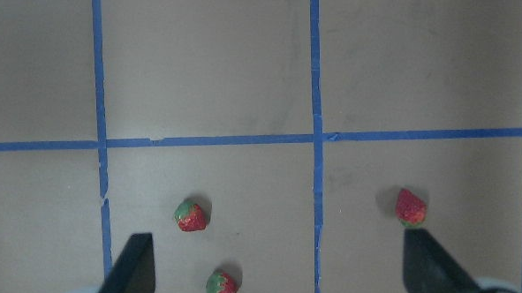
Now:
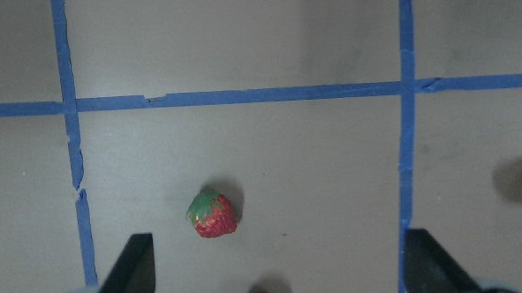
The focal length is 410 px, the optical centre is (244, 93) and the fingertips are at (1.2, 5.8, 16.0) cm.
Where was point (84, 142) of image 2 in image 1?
[109, 167]
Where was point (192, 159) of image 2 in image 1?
[178, 180]
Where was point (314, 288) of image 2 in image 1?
[258, 271]
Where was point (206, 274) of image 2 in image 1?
[185, 258]
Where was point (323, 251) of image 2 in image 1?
[264, 245]
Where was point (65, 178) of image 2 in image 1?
[95, 191]
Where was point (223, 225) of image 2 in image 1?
[197, 224]
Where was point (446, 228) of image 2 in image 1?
[346, 232]
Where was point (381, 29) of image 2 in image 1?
[300, 101]
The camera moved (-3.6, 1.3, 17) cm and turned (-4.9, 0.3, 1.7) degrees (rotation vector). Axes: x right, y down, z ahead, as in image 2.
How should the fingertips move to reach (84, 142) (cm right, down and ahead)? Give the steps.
Match in image 1: (109, 167)
Lens distortion: small
With the camera's turn undone = (109, 167) rotated by (4.9, -0.3, -1.7) degrees = (110, 135)
Shift in x = 110 − 84 = 26 px
Pixels from centre = 110 − 244 = -134 px
Depth = (focal length × move right − pixels from centre × move ahead) ÷ shift = (410 × (-3.6) − (-134) × 17) ÷ 26 = (-1476 − (-2278)) ÷ 26 = 802 ÷ 26 = 30.8 cm
Right of the camera = (x − centre x) × depth ÷ focal length = (84 − 244) × 30.8 ÷ 410 = -12.0 cm
Down from the camera = (y − centre y) × depth ÷ focal length = (142 − 93) × 30.8 ÷ 410 = 3.7 cm
From the fingertips = (right, down, depth) − fingertips = (-12.0, 3.7, 30.8) − (1.2, 5.8, 16.0) = (-13.2, -2.1, 14.8) cm
Would closing now pinch that exact spot? no
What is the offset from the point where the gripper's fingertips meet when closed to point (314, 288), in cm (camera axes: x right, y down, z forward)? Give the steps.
Match in image 1: (258, 271)
Lens distortion: small
With the camera's turn undone = (258, 271) rotated by (4.9, -0.3, -1.7) degrees = (260, 230)
Shift in y = 230 − 288 = -58 px
Pixels from centre = 230 − 93 = 137 px
Depth = (focal length × move down − pixels from centre × move ahead) ÷ shift = (410 × 1.3 − 137 × 17) ÷ (-58) = (533 − 2329) ÷ (-58) = -1796 ÷ (-58) = 31.0 cm
Right of the camera = (x − centre x) × depth ÷ focal length = (314 − 244) × 31.0 ÷ 410 = 5.3 cm
Down from the camera = (y − centre y) × depth ÷ focal length = (288 − 93) × 31.0 ÷ 410 = 14.7 cm
From the fingertips = (right, down, depth) − fingertips = (5.3, 14.7, 31.0) − (1.2, 5.8, 16.0) = (4.1, 8.9, 15.0) cm
Would closing now pinch that exact spot? no
